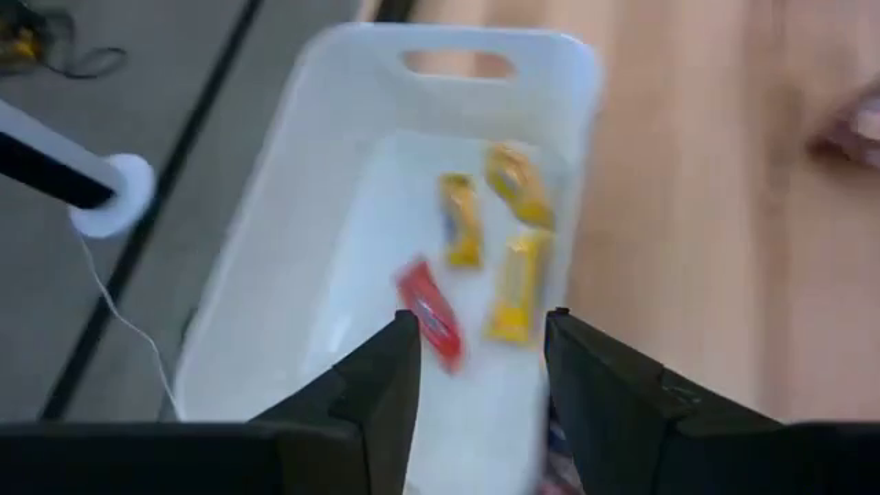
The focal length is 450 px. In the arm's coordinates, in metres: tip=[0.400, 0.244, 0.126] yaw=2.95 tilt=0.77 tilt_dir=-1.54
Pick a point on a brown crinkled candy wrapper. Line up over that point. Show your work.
Brown crinkled candy wrapper: at (847, 138)
Spot straight below the gripper: (517, 383)
Error right in the image ≈ 0.167 m
Error up in the image ≈ 0.110 m
Image right, in the arm's axes = (cos(yaw), sin(yaw)) = (cos(2.95), sin(2.95)) = (-0.982, 0.190)
Image up, in the arm's axes = (-sin(yaw), cos(yaw)) = (-0.190, -0.982)
Move = error right * image right + error up * image up = 0.167 * (-0.982, 0.190) + 0.110 * (-0.190, -0.982) = (-0.185, -0.076) m
Target = tip + move = (0.400, 0.244) + (-0.185, -0.076) = (0.215, 0.168) m
Length of the move = sqrt((-0.185)^2 + (-0.076)^2) = 0.200 m
Lined up before the move (within 0.02 m)? 0.200 >= 0.02, so no
